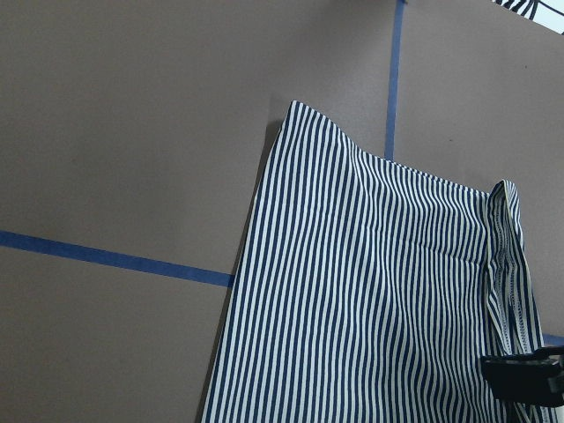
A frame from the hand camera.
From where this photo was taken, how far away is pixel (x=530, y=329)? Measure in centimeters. 38.7 cm
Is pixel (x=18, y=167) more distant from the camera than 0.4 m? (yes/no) No
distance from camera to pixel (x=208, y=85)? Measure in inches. 13.9 in
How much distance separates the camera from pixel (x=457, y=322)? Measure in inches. 14.8 in
